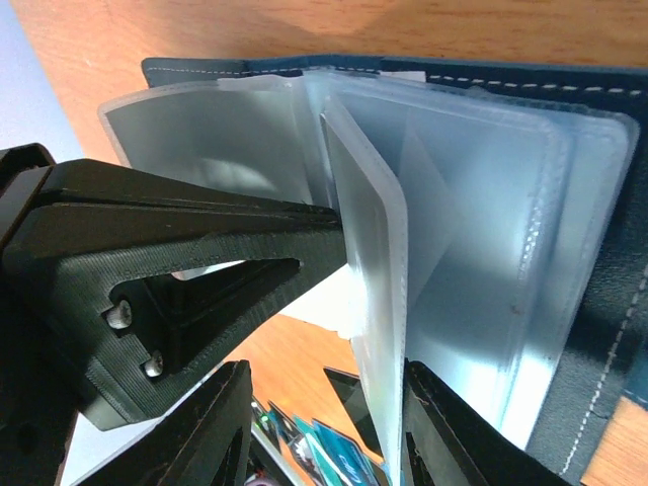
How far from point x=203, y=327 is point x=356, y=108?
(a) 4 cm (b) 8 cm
b
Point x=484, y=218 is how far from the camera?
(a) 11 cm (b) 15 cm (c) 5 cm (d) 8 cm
d
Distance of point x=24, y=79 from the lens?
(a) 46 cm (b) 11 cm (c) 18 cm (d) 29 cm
a
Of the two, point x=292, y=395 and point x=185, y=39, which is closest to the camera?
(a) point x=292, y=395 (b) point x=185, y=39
b
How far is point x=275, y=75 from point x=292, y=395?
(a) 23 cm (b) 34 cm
a
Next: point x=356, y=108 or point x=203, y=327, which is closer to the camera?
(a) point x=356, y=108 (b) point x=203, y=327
a
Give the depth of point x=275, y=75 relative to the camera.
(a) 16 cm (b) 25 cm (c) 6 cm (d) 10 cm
d
